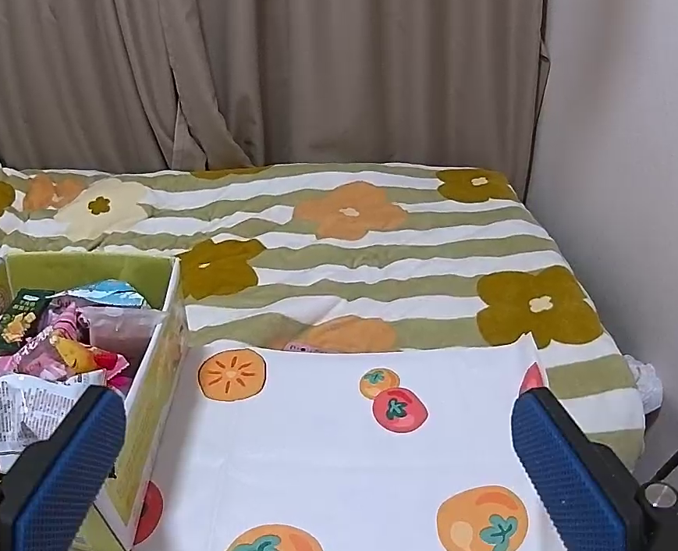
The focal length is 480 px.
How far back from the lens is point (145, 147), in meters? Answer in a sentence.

Point (145, 147) is at a depth of 1.45m.

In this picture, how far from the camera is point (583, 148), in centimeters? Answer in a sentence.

From the viewpoint of this photo, point (583, 148) is 111cm away.

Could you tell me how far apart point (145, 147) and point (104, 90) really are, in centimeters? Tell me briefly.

Straight-line distance, point (145, 147) to point (104, 90): 25cm.

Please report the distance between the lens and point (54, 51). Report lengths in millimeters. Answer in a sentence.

Point (54, 51) appears at a camera distance of 1226mm.

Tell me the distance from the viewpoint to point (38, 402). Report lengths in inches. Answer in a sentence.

Measured from the camera, point (38, 402) is 11in away.

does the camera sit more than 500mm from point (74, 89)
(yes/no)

yes

